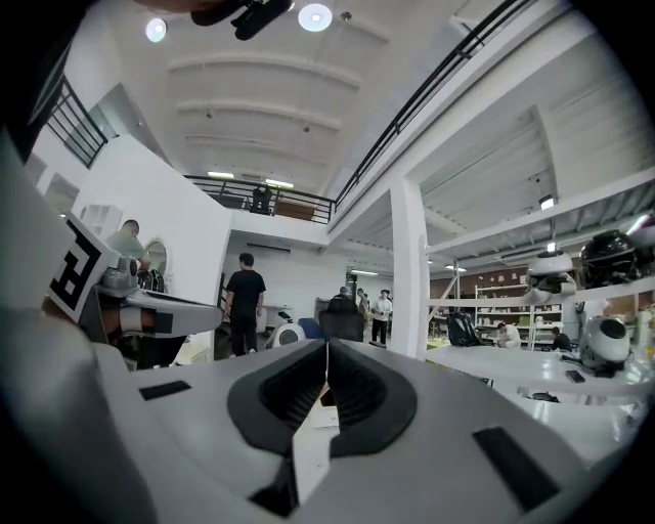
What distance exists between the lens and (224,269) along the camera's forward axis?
3697 mm

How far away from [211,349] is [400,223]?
2.420 m

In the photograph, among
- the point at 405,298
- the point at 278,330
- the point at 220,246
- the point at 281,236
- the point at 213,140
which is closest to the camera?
the point at 405,298

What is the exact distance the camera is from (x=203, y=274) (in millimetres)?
1497

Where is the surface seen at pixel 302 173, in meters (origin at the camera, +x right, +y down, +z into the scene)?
(-1.070, -3.773, 5.896)

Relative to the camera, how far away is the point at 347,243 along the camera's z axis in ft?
12.407

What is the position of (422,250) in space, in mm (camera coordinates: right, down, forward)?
(781, -111, 1168)

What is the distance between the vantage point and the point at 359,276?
6.197 m

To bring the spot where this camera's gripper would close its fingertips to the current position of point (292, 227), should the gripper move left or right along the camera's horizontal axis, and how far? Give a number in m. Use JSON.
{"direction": "left", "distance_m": 0.813}

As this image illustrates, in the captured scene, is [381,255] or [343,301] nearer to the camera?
[343,301]

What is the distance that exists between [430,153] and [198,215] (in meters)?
2.576

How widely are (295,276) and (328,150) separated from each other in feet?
14.946

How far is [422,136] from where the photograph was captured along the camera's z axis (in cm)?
106.0

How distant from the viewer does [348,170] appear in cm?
553.7

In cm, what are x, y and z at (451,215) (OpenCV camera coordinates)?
(210.7, -82.1, 216.2)

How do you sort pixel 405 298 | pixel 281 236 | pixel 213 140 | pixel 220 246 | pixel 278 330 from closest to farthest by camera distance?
pixel 405 298
pixel 278 330
pixel 220 246
pixel 281 236
pixel 213 140

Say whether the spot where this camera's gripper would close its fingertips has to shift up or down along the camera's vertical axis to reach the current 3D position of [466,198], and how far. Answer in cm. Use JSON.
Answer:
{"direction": "up", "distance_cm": 99.3}

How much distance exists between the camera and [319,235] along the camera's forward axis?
3615mm

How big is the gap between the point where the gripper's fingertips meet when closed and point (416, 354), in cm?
133.8

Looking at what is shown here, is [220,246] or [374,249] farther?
[374,249]

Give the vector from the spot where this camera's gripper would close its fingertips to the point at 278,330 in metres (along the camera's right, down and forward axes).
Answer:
(-0.466, 0.588, 1.282)

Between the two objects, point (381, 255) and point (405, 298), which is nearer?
point (405, 298)

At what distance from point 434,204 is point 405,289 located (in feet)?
5.610

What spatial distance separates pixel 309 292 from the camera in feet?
14.698

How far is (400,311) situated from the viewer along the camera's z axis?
1182 millimetres

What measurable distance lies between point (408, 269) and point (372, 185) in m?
1.324

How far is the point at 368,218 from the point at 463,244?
156.1 cm
